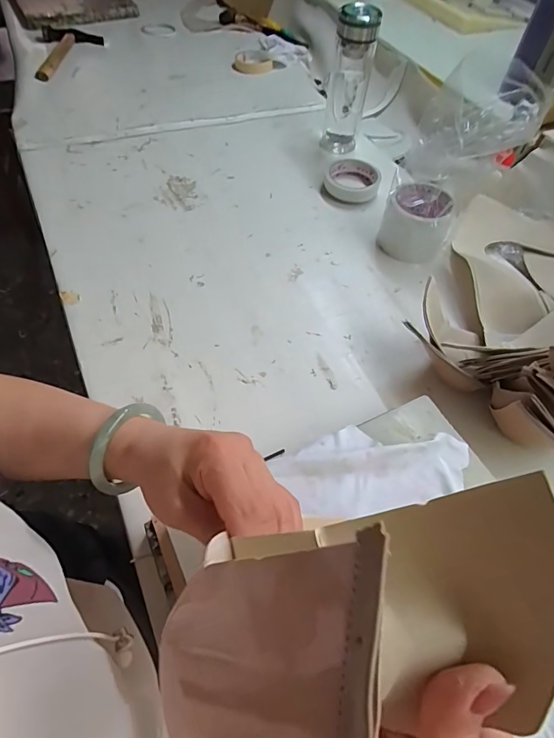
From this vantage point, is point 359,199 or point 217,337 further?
point 359,199

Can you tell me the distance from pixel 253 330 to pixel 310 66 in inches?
35.68

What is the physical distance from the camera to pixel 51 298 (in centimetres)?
147.7

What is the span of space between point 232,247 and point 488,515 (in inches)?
21.42

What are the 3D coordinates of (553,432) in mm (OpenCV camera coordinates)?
(249, 57, 379)

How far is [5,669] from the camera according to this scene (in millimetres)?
183

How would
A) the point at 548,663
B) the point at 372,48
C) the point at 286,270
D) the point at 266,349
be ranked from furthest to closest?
the point at 372,48
the point at 286,270
the point at 266,349
the point at 548,663

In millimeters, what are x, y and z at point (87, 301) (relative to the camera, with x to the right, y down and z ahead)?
(-243, -87, 540)

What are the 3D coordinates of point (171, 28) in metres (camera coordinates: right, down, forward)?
(-0.275, -0.888, 1.096)

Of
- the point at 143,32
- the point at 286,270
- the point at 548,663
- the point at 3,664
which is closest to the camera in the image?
the point at 548,663

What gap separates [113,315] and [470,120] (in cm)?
50.5

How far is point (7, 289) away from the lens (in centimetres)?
143.4

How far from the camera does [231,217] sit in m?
0.669

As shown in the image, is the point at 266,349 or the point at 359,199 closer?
the point at 266,349

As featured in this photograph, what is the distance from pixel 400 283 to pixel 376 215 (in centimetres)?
15.4

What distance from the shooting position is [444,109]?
1.743 ft

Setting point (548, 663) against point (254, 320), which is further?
point (254, 320)

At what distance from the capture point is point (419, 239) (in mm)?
582

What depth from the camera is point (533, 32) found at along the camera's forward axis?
700mm

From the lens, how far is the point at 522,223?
650mm

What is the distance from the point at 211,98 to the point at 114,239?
18.18 inches

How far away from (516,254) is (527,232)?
4.6 centimetres

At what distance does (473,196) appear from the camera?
0.676m
